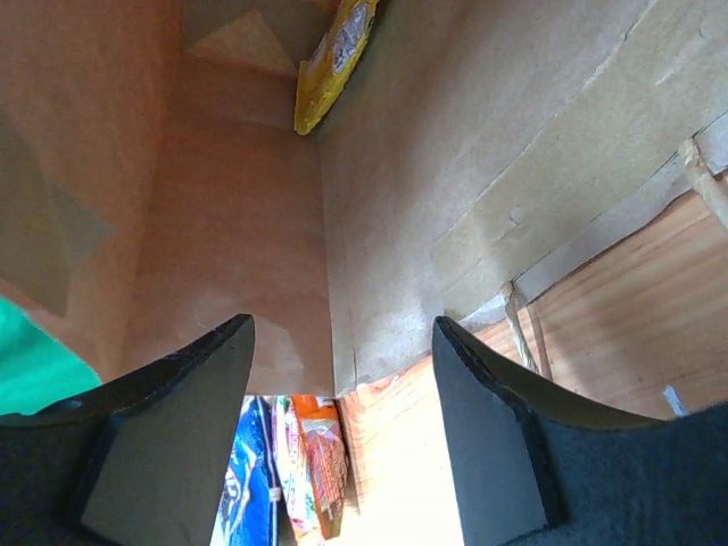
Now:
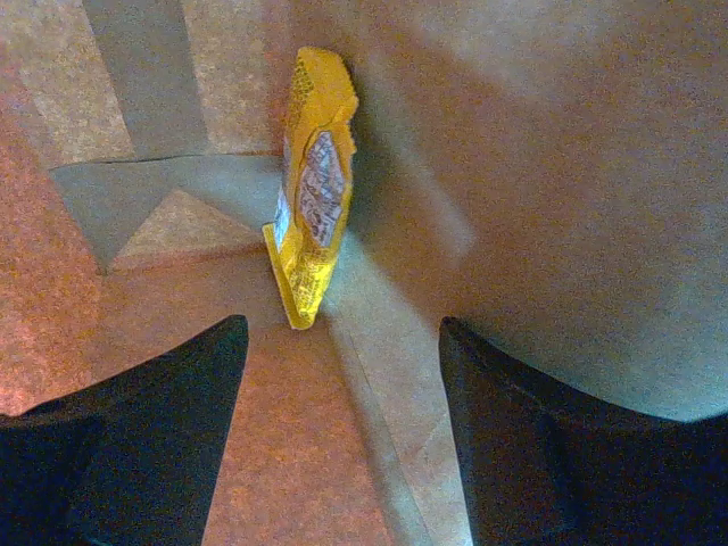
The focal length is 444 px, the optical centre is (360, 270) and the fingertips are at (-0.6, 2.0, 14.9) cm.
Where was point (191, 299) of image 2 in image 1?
[238, 93]
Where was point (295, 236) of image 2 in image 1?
[321, 66]
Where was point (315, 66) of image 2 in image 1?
out of view
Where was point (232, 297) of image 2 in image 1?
[265, 102]
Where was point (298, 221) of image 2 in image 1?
[327, 55]
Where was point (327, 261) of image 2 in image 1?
[336, 83]
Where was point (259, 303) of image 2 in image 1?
[280, 111]
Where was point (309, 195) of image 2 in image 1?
[342, 37]
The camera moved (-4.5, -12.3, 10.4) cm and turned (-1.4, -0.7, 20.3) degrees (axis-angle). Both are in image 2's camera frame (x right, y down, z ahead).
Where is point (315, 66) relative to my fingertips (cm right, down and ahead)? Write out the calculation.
Same point in image 1: out of view, so can't triangulate
Estimated depth ≈ 16.0 cm
Right of the camera = (x - centre x) * depth / focal length = (315 - 360) * 16.0 / 444 = -1.6 cm
Down from the camera = (y - centre y) * depth / focal length = (66 - 270) * 16.0 / 444 = -7.4 cm
From the fingertips = (right, down, depth) - fingertips = (-1.6, -7.4, 16.0) - (-0.6, 2.0, 14.9) = (-1.0, -9.4, 1.1) cm
If I closed now, would that point be between the fingertips? no
